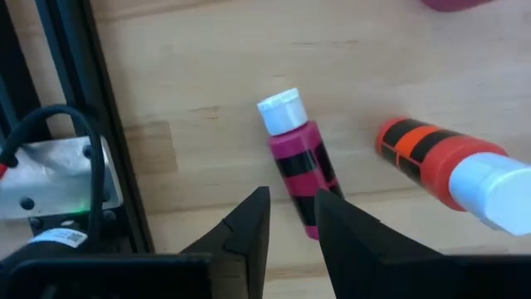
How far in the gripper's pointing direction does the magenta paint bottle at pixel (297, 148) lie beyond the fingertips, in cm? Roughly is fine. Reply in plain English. Measured along the approach axis, the fingertips are short of the magenta paint bottle at pixel (297, 148) by 6 cm.
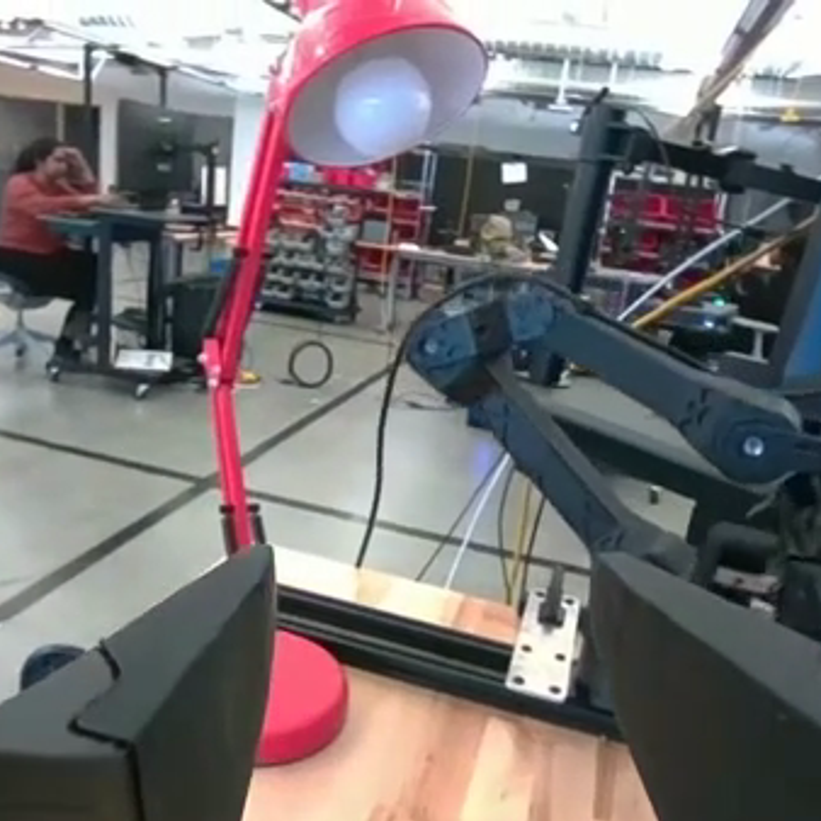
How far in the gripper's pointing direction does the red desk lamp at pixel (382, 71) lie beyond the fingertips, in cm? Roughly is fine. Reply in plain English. Measured along the approach axis, the fingertips are short of the red desk lamp at pixel (382, 71) by 38 cm.
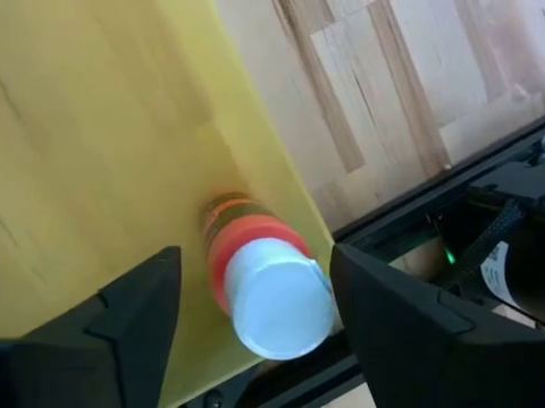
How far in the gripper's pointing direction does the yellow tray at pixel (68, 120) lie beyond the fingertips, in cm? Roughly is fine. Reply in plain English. Measured along the approach axis, the fingertips are short of the yellow tray at pixel (68, 120) by 8 cm.
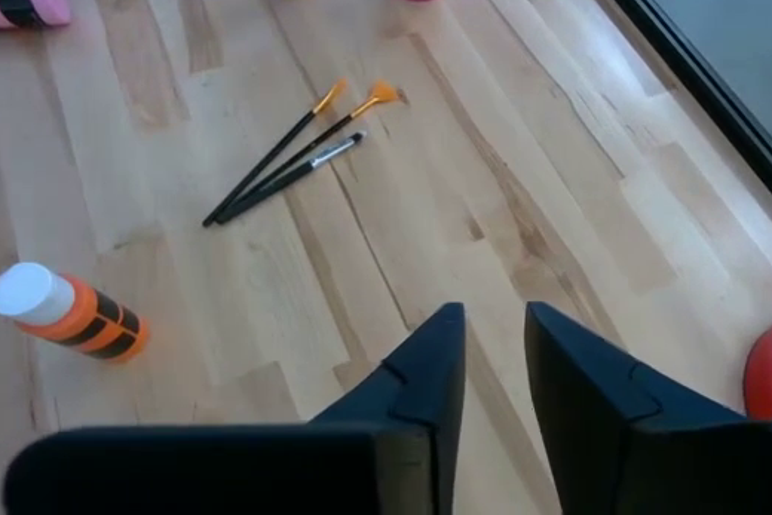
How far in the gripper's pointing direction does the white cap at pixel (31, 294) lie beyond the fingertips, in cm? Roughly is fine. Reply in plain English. Measured along the approach axis, the fingertips are short of the white cap at pixel (31, 294) by 11 cm.
